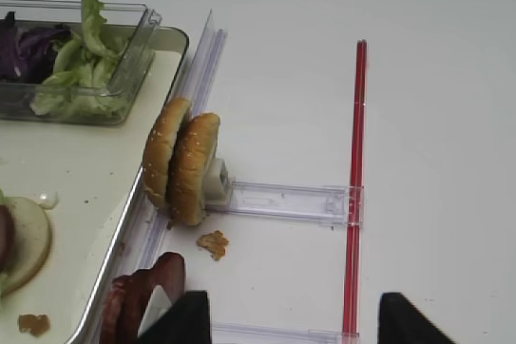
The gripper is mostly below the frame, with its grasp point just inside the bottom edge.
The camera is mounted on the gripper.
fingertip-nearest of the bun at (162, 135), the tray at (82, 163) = bun
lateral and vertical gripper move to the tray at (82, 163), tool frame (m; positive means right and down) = (-0.193, 0.053)
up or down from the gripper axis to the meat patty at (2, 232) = down
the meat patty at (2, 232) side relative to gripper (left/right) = left
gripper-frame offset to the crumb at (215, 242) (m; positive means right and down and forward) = (-0.064, 0.099, 0.242)
